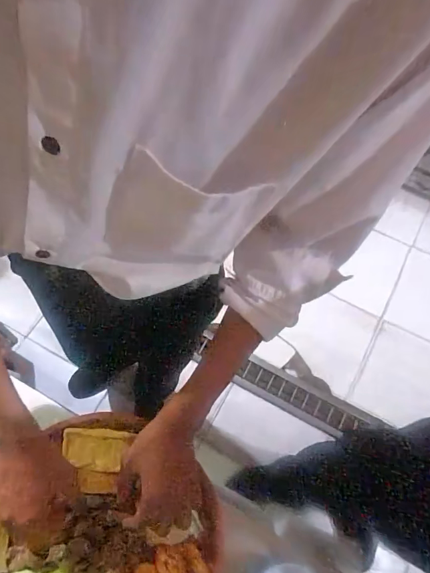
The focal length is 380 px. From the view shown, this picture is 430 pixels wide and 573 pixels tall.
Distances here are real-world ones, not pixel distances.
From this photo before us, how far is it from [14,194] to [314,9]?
232mm

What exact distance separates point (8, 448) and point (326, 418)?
1325 millimetres

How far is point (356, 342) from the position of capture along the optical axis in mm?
1644

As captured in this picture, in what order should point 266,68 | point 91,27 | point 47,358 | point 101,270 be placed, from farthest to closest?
point 47,358 > point 101,270 > point 266,68 > point 91,27

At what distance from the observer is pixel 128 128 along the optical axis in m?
0.24

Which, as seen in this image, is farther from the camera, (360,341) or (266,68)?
(360,341)

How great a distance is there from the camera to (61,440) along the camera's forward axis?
48.6 cm

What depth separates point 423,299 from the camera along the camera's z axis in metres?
1.76

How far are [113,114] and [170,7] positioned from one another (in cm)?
6.0

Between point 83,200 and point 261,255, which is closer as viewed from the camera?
point 83,200

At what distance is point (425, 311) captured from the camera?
173.1 cm

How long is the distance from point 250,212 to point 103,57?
5.55 inches

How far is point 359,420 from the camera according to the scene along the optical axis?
146.2 cm

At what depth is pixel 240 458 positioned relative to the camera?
130.3cm

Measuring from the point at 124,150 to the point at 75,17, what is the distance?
7.0 cm

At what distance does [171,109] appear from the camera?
234 mm

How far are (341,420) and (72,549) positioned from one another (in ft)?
4.07

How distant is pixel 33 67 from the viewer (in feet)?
0.71

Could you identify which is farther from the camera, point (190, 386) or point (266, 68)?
point (190, 386)

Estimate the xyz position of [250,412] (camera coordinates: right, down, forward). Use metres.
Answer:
(0.132, 0.493, 1.423)

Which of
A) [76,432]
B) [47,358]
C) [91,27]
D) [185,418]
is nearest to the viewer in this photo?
[91,27]

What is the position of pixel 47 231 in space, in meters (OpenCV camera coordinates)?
(-0.132, -0.040, 0.300)

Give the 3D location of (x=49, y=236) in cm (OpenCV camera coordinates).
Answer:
(-13.2, -3.7, 30.3)
